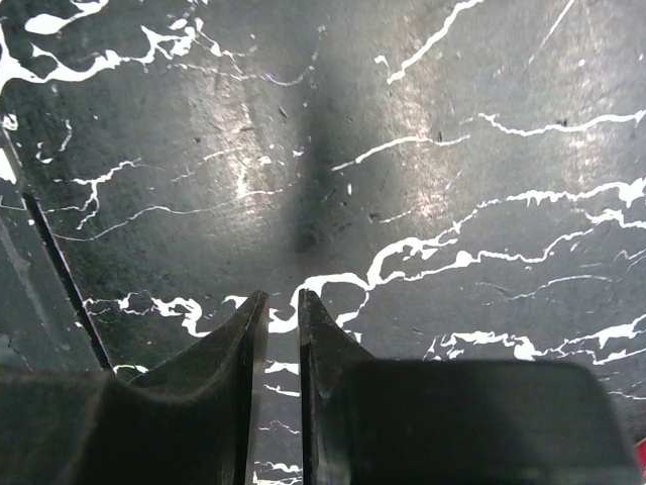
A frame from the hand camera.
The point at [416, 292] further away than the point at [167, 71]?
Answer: yes
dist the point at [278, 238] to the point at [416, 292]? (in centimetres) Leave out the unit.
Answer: 6.6
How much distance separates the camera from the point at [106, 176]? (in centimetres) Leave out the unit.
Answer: 18.1
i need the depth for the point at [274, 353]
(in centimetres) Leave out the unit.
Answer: 21.0
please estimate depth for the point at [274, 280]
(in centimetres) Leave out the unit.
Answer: 19.6
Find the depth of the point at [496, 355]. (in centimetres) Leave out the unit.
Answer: 20.6
